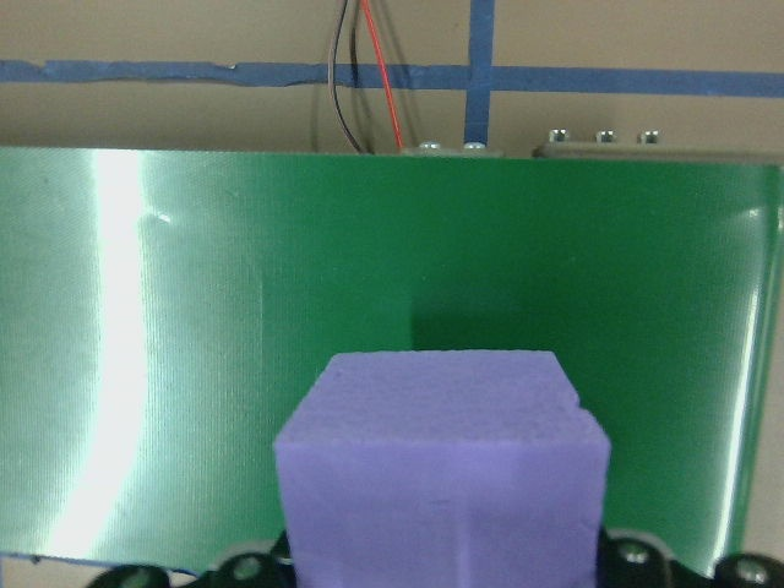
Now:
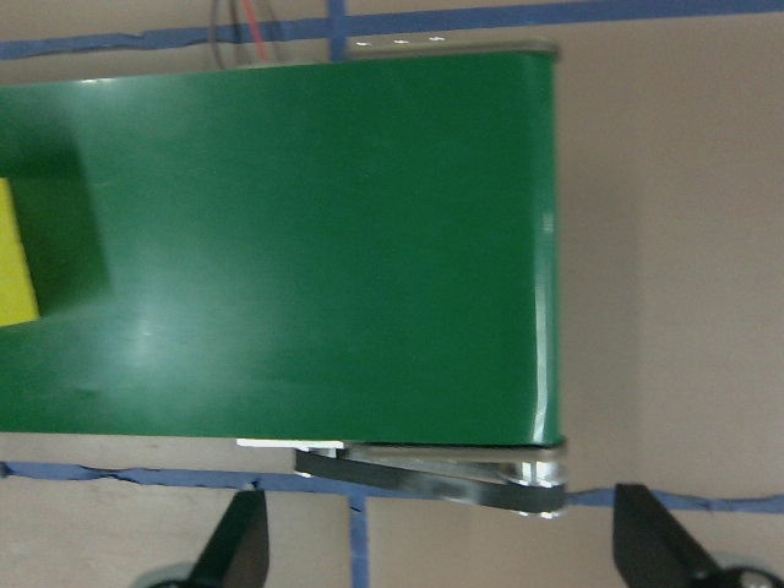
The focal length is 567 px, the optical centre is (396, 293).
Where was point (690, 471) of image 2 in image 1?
out of view
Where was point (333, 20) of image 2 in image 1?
[474, 69]
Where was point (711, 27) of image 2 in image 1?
out of view
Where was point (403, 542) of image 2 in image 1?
out of view
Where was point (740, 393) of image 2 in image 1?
out of view
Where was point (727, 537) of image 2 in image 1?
out of view
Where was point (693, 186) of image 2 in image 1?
out of view
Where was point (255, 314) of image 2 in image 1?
hidden
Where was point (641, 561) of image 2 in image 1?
on the gripper
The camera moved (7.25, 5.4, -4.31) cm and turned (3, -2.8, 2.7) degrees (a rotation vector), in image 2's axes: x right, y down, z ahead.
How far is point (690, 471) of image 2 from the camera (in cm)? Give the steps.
In image 1: out of view, so can't triangulate
Depth by eye ≈ 28.4 cm
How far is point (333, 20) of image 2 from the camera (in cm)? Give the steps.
In image 1: (474, 69)
Lens distortion: small
Corrected for the turn = (474, 69) rotated by (-3, 2.8, -2.7) degrees = (491, 97)
Disparity in x = 491 − 333 = 158 px
Pixels from centre = 491 − 396 = 95 px
Depth = (focal length × move right − pixels from centre × move ahead) / disparity = (567 × 7.25 − 95 × (-4.31)) / 158 = (4110.75 − (-409.45)) / 158 = 4520.2 / 158 = 28.6 cm
